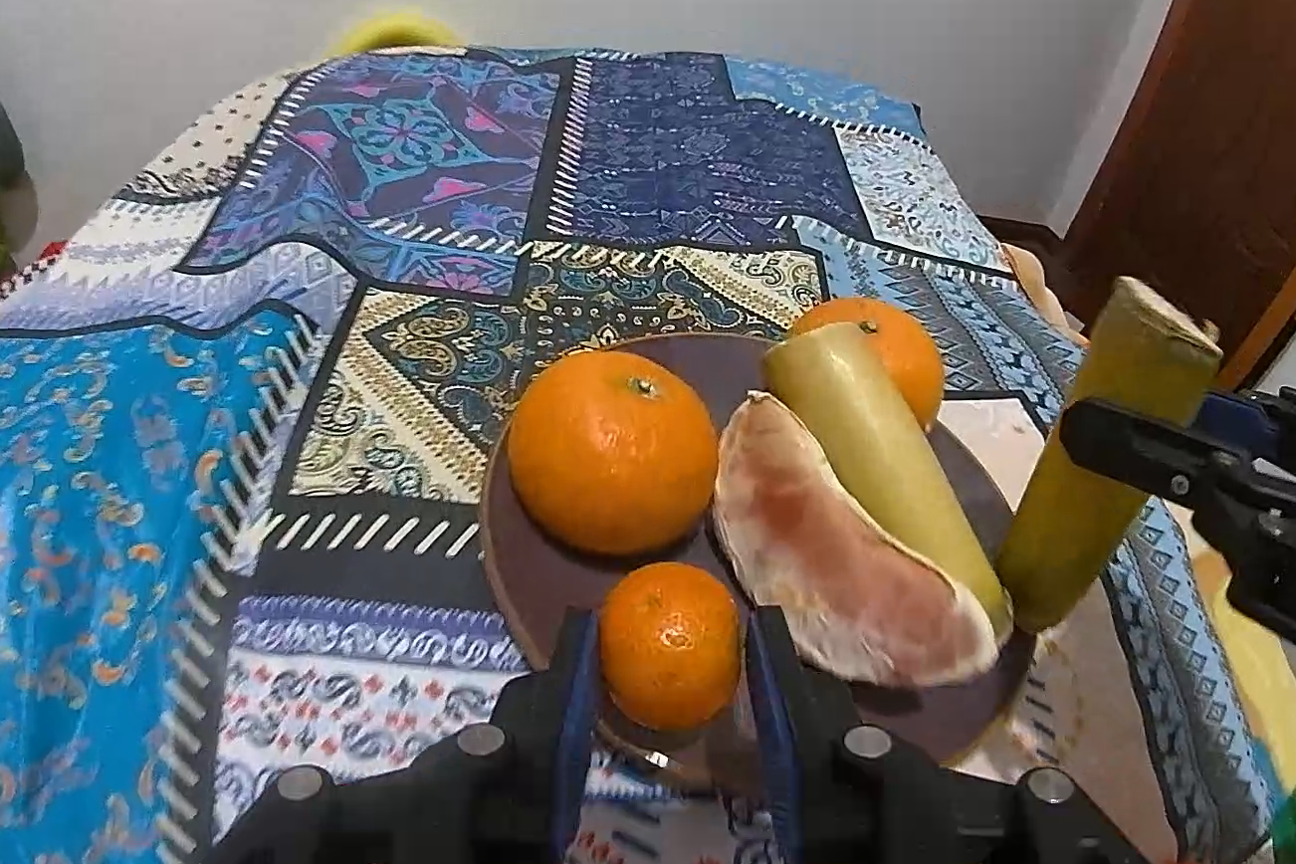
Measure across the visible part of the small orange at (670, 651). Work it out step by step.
Actual span ≈ 3.6 cm
Endpoints: (667, 562), (674, 738)
Apparent span = √((674 - 667)² + (738 - 562)²) = 176 px
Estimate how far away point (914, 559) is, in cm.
15.2
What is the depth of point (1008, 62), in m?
1.243
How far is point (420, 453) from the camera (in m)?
0.202
